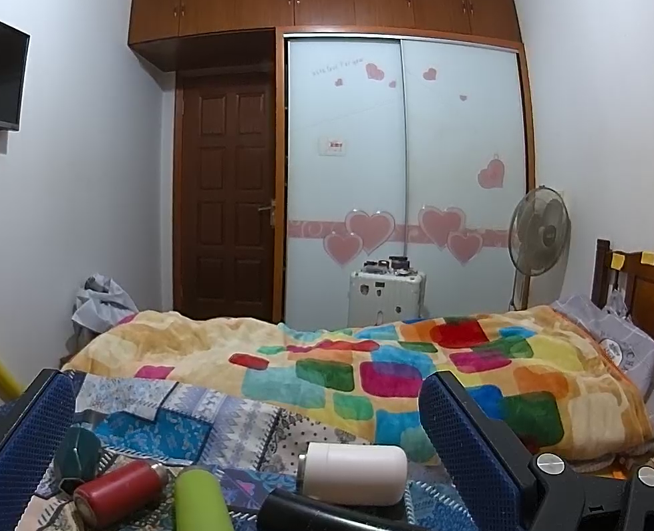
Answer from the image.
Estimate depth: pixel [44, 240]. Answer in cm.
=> 159.2 centimeters
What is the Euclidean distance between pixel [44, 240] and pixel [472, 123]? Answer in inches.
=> 94.9 inches
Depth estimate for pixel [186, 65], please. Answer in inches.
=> 109.1 inches
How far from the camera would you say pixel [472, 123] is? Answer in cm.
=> 227.5 centimeters
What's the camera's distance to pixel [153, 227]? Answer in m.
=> 2.859 meters
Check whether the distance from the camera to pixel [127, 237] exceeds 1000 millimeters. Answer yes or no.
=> Yes
